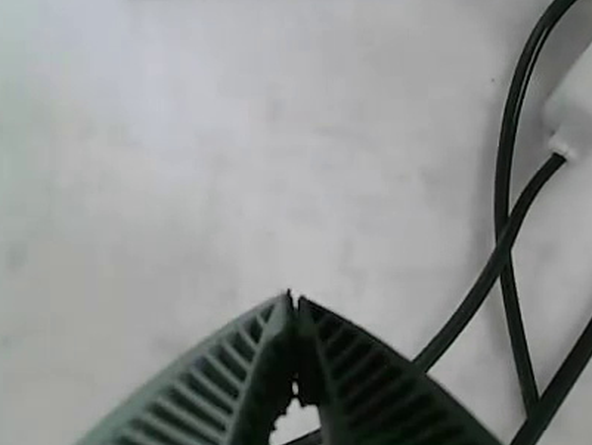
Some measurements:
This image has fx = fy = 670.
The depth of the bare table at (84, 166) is 18 cm.
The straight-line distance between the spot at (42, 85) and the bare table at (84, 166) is 3 cm.
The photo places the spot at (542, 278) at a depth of 15 cm.
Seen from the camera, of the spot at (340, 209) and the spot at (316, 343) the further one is the spot at (340, 209).
